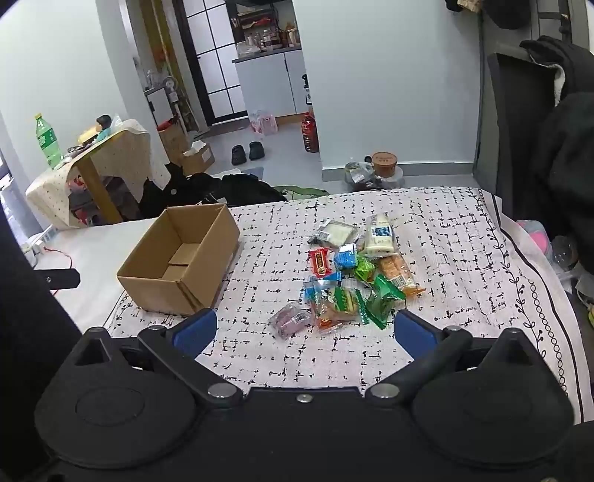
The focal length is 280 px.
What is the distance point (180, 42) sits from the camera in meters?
2.369

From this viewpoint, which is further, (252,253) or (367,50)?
(367,50)

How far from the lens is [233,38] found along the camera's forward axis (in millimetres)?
2372

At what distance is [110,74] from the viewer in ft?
3.810

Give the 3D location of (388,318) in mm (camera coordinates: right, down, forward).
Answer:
(118, 104, 369)

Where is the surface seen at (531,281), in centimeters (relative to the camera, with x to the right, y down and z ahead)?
(34.1, 5.6, 31.0)

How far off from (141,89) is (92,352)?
6.849 feet

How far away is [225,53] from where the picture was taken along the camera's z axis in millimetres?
2511

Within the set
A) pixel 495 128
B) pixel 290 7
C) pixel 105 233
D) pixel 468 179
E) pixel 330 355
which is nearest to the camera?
pixel 330 355

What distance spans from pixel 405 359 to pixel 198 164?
206.1 centimetres

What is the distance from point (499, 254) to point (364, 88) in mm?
1208

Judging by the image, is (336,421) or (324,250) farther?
(324,250)

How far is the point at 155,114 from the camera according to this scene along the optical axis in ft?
7.732

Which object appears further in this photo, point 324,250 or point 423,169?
point 423,169

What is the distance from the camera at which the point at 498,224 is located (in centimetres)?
45.3

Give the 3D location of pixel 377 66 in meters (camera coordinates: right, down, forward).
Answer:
(0.366, -0.900, 1.155)

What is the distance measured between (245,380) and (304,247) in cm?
26.7

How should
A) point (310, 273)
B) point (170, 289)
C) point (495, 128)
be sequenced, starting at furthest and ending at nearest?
point (495, 128)
point (310, 273)
point (170, 289)

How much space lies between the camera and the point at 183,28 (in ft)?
7.403

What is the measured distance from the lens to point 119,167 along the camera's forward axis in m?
1.179

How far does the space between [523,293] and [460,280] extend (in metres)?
0.107

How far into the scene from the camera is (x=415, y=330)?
10.0cm

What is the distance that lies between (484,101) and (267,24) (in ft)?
7.597
